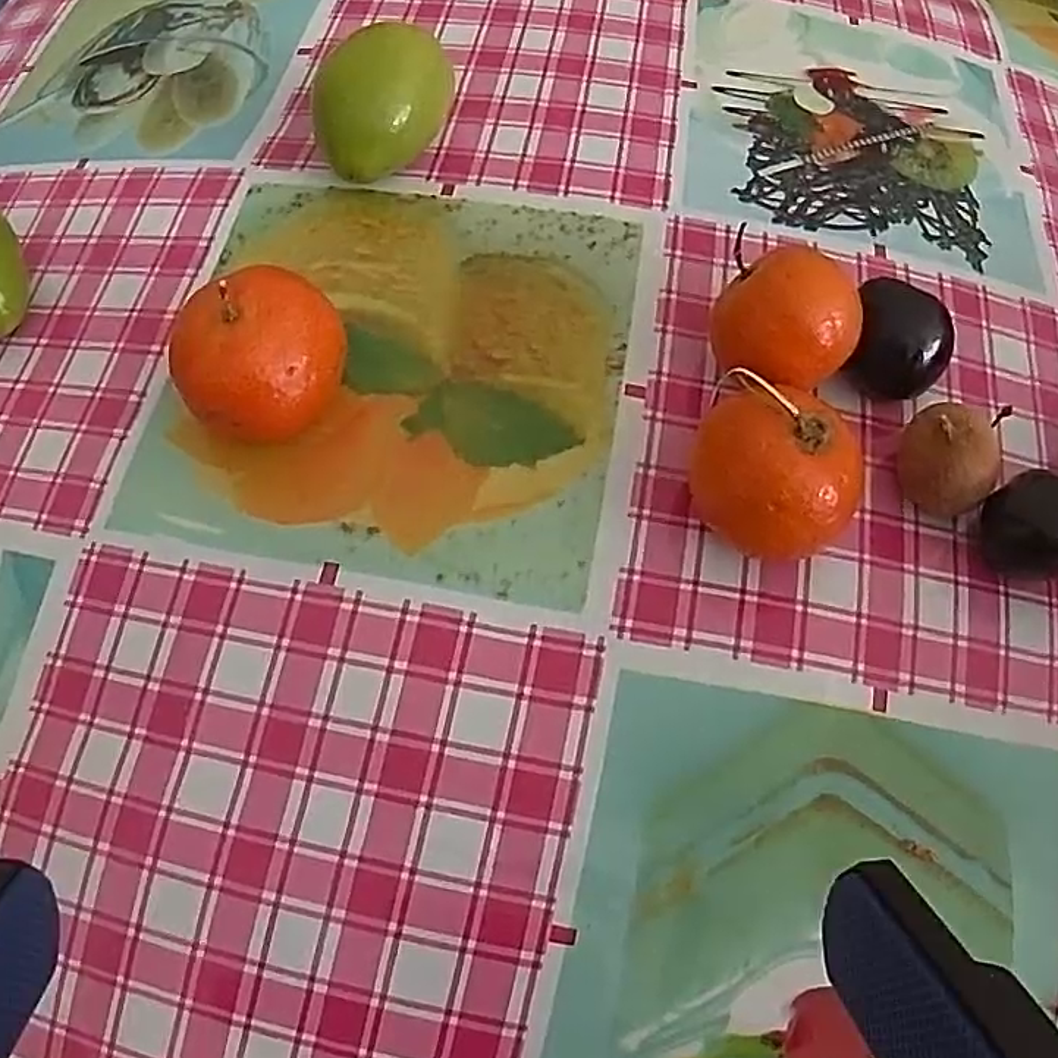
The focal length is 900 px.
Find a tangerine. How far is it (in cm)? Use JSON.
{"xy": [258, 339], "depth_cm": 18.5}
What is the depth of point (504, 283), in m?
0.222
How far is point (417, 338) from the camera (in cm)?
21.8
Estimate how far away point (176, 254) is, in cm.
23.6
